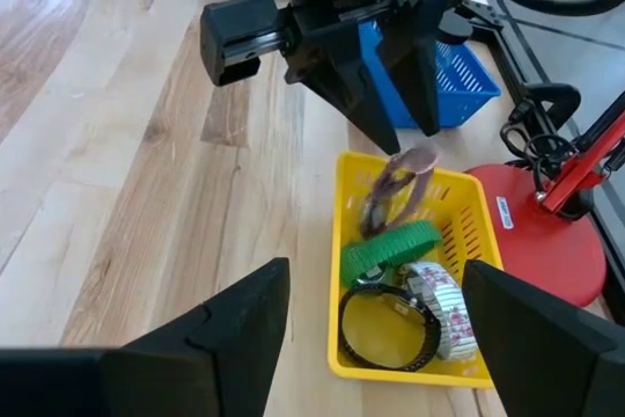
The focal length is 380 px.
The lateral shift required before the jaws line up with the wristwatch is 0.052m to the right.
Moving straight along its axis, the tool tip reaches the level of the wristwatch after 0.105m.
